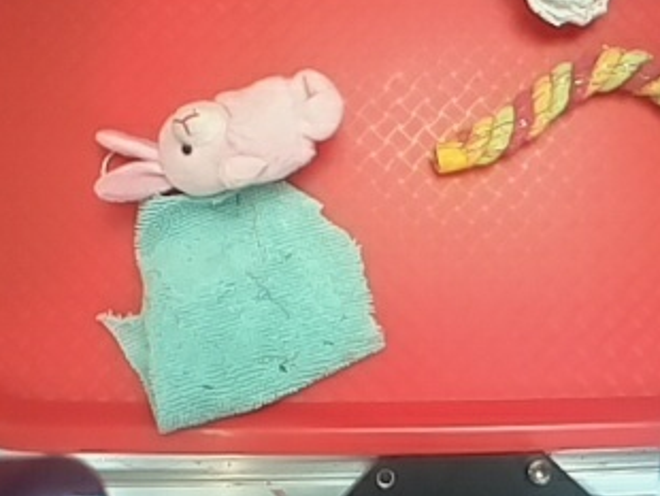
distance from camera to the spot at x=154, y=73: 0.30 m
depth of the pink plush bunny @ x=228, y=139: 0.27 m
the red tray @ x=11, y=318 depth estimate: 0.30 m
